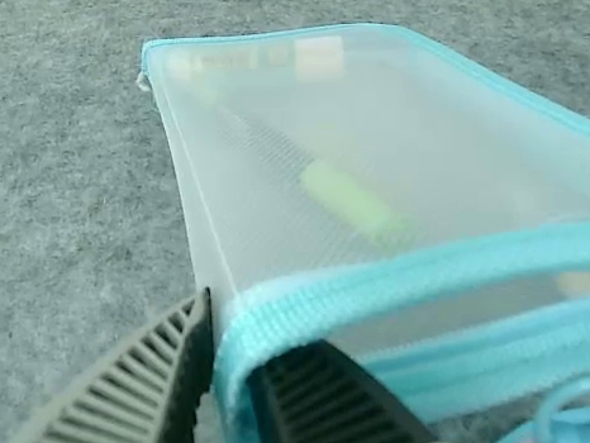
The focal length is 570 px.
### between the spot at (288,349) and the spot at (469,41) which is further from camera
The spot at (469,41).

### Estimate how far from the lens the spot at (453,272) is. Answer in mm.
About 114 mm.

### Along the viewing direction, how far away is the spot at (279,433)? Answer in mm.
About 87 mm.

### Give me the depth of the spot at (165,32). Answer in mm.
About 304 mm.

### Which is nearer to us in this shot, the spot at (67,286) or the spot at (42,18)?
The spot at (67,286).

### Estimate the real-world distance between the spot at (165,32) and the spot at (469,41). Answer in mm.
About 162 mm.

